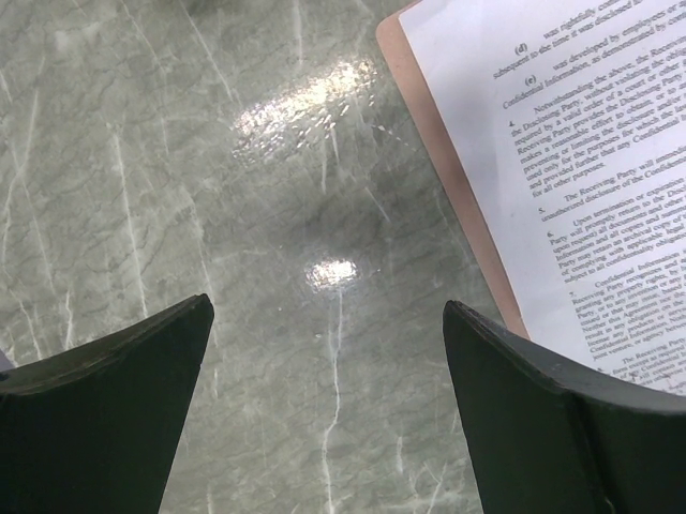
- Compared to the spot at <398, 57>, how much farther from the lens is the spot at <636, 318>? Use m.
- The spot at <636, 318> is more remote from the camera than the spot at <398, 57> by 0.030 meters.
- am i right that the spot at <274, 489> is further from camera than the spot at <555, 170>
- yep
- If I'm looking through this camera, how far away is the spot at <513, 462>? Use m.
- The spot at <513, 462> is at a depth of 0.089 meters.
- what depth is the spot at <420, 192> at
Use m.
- Along the camera's viewing axis, the spot at <420, 192> is 0.196 meters out.
